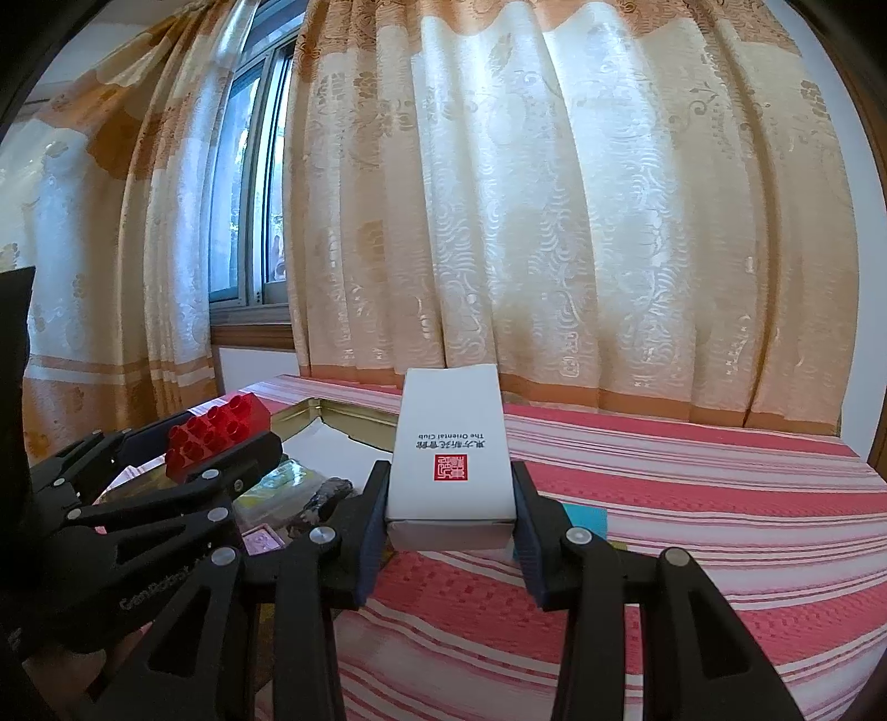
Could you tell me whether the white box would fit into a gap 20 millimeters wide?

No

